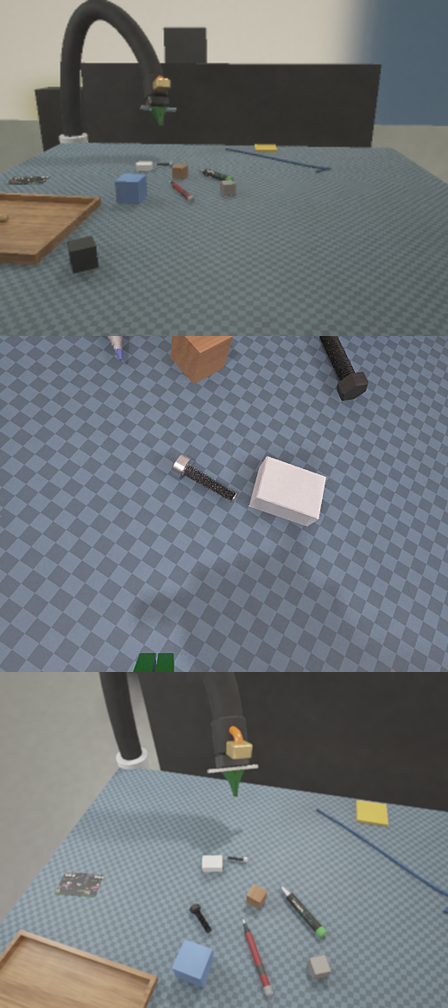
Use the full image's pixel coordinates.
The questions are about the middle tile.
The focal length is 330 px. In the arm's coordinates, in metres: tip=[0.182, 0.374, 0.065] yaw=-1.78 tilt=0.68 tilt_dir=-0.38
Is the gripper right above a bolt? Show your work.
Bolt: pixel (197, 476)
Where the gripper would land if lowered vertically: (151, 646)
Gap right in the image ≈ 0.023 m
Gap up in the image ≈ 0.099 m
Image right, in the arm's axes = (cos(yaw), sin(yaw)) = (cos(-1.78), sin(-1.78)) = (-0.208, -0.978)
Image up, in the arm's axes = (-sin(yaw), cos(yaw)) = (0.978, -0.208)
Move = gap right · image right + gap up · image up = 0.023 · (-0.208, -0.978) + 0.099 · (0.978, -0.208) = (0.092, -0.043) m
Target = tip + move = (0.182, 0.374) + (0.092, -0.043) = (0.274, 0.331) m
Distance to move = √(0.092² + (-0.043)²) = 0.102 m
Lined up (within 0.02 m)? 0.102 ≥ 0.02, so no
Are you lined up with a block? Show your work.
Block: pixel (288, 491)
Where the gripper would land if lowered vertically: (151, 646)
Gap right in the image ≈ 0.079 m
Gap up in the image ≈ 0.089 m
Image right, in the arm's axes = (cos(yaw), sin(yaw)) = (cos(-1.78), sin(-1.78)) = (-0.208, -0.978)
Image up, in the arm's axes = (-sin(yaw), cos(yaw)) = (0.978, -0.208)
Move = gap right · image right + gap up · image up = 0.079 · (-0.208, -0.978) + 0.089 · (0.978, -0.208) = (0.071, -0.096) m
Target = tip + move = (0.182, 0.374) + (0.071, -0.096) = (0.253, 0.278) m
Distance to move = √(0.071² + (-0.096)²) = 0.119 m
Lined up (within 0.02 m)? 0.119 ≥ 0.02, so no
